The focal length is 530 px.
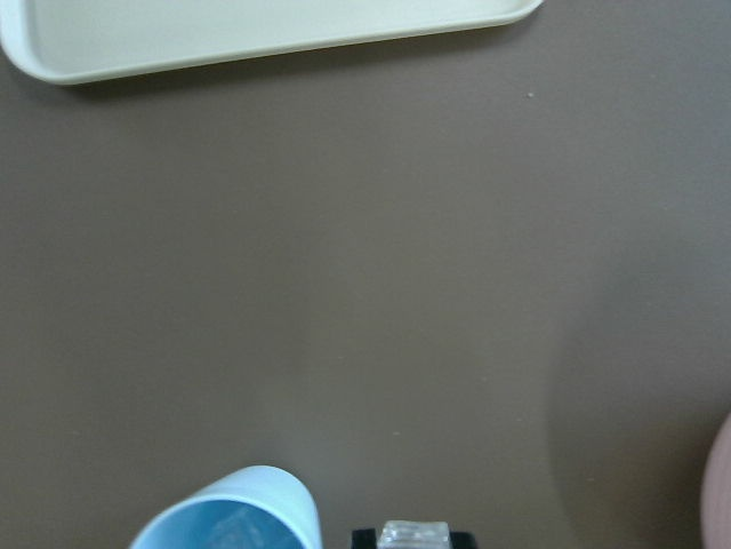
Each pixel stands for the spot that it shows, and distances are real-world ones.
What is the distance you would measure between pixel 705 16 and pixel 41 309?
0.40 m

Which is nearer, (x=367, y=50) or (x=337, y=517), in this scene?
(x=337, y=517)

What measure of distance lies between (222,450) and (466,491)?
12.8 centimetres

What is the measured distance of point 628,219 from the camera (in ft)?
0.94

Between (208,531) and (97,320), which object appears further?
(97,320)

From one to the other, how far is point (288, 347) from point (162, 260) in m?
0.08

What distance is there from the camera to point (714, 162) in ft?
0.95

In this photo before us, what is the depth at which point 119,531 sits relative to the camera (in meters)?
0.27

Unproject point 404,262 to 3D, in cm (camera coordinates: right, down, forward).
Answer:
(2.0, -0.6, 28.3)

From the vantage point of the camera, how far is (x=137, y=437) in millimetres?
273

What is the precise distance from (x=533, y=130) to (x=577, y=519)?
0.21 m

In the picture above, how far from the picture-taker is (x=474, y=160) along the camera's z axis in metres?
0.29

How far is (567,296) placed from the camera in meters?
0.28

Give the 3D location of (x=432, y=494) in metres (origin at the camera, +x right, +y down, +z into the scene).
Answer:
(0.034, 0.114, 0.272)

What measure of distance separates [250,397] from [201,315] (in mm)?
50

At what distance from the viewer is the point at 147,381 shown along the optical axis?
0.905ft

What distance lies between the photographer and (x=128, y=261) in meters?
0.28

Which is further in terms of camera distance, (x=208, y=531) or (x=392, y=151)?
(x=392, y=151)

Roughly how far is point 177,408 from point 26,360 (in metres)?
0.08

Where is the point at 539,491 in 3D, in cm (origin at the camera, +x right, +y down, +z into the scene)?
(8.9, 11.3, 27.2)

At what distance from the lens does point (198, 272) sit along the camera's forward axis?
28.1cm
